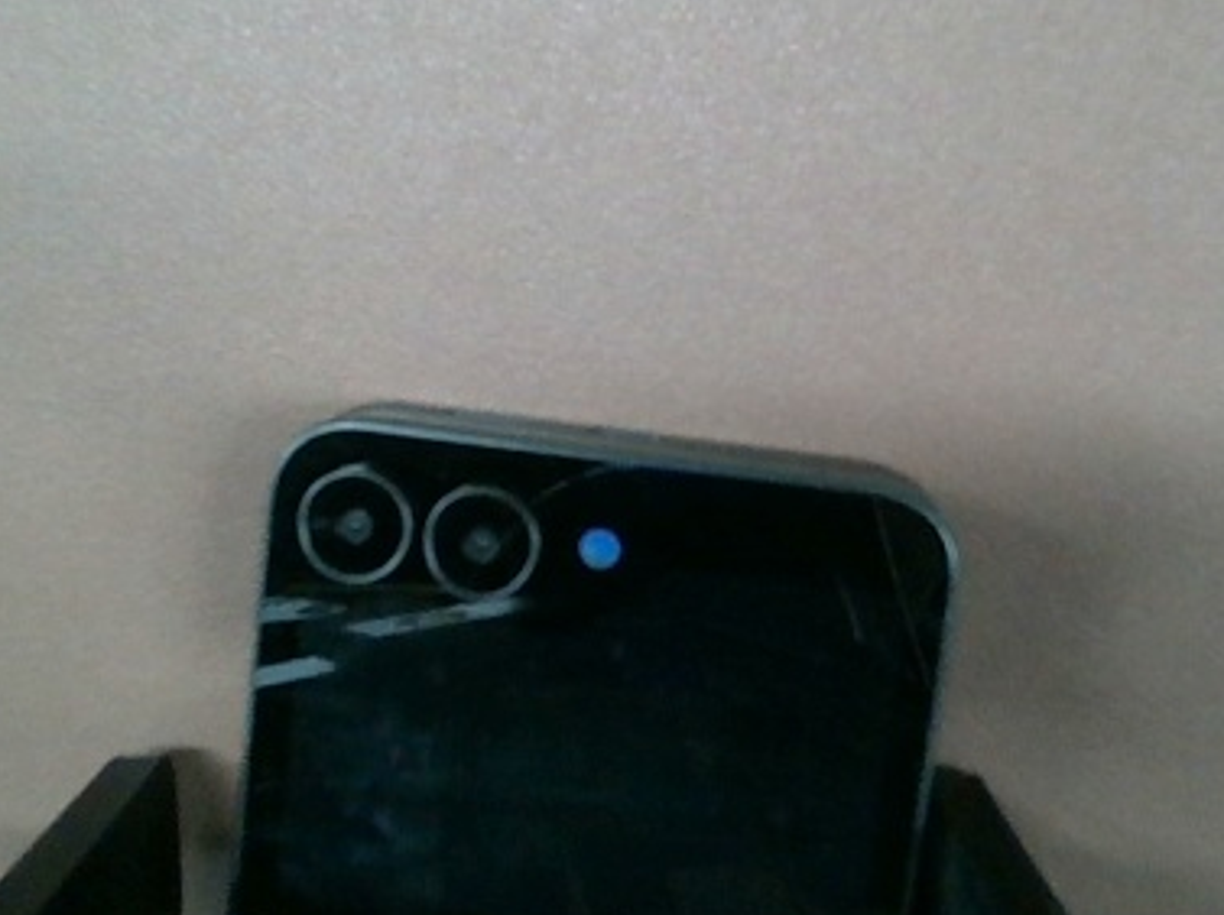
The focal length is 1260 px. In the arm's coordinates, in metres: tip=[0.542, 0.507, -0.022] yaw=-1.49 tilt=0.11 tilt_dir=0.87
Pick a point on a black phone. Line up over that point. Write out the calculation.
Black phone: pixel (592, 689)
Where the gripper would land: (558, 796)
Gap right in the picture ≈ 0.009 m
Gap up in the picture ≈ 0.025 m
Picture right, in the arm's axes = (cos(yaw), sin(yaw)) = (cos(-1.49), sin(-1.49)) = (0.081, -0.997)
Picture up, in the arm's axes = (-sin(yaw), cos(yaw)) = (0.997, 0.081)
Move = gap right × picture right + gap up × picture up = 0.009 × (0.081, -0.997) + 0.025 × (0.997, 0.081) = (0.026, -0.007) m
Goal = tip + move = (0.542, 0.507) + (0.026, -0.007) = (0.568, 0.500) m
Distance to move = √(0.026² + (-0.007)²) = 0.027 m
Already lined up (within 0.02 m)? 0.027 ≥ 0.02, so no
